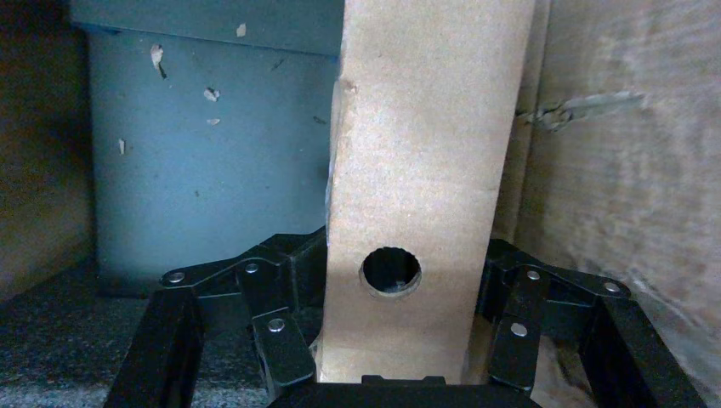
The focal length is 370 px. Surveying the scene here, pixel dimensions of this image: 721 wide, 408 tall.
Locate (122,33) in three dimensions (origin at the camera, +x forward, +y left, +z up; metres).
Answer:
(0.241, 0.158, 0.115)

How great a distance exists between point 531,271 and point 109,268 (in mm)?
292

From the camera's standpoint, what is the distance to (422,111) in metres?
0.113

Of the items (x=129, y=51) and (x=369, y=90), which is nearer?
(x=369, y=90)

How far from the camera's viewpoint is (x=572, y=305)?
10.5 centimetres

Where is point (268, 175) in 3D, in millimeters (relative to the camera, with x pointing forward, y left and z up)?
(269, 69, 24)

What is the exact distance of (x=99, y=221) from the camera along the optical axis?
27.0cm

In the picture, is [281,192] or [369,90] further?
[281,192]

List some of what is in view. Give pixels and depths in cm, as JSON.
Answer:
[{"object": "box", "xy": [417, 195], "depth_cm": 11.8}]

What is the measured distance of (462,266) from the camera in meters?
0.121

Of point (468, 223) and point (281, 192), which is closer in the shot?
point (468, 223)

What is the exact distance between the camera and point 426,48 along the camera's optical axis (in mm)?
110

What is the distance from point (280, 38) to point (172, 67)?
7.6 centimetres

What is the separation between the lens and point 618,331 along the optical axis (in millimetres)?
91

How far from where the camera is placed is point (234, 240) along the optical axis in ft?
0.908

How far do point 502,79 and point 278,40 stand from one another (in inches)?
7.11

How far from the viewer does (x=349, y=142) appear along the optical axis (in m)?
0.116

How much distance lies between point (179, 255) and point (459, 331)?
227 millimetres
